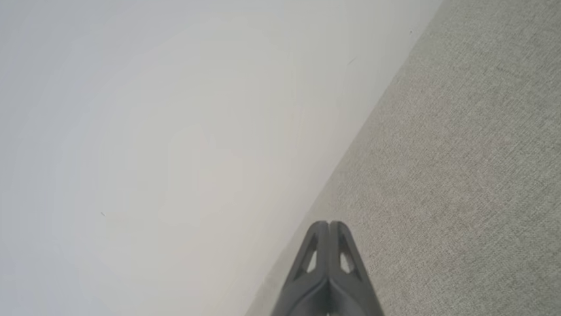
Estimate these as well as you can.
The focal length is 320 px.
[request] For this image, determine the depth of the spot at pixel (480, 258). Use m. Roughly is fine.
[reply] 0.15 m.
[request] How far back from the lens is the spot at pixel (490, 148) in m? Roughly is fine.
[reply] 0.18 m.
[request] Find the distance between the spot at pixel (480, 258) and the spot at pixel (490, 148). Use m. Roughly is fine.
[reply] 0.07 m.
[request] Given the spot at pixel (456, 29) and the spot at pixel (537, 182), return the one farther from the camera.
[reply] The spot at pixel (456, 29).
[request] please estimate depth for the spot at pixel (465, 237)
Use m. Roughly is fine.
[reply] 0.17 m.
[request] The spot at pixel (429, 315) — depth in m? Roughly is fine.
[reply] 0.17 m.
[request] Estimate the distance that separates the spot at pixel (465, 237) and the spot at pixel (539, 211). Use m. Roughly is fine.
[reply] 0.04 m.
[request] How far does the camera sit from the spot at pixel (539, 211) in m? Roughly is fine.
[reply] 0.14 m.
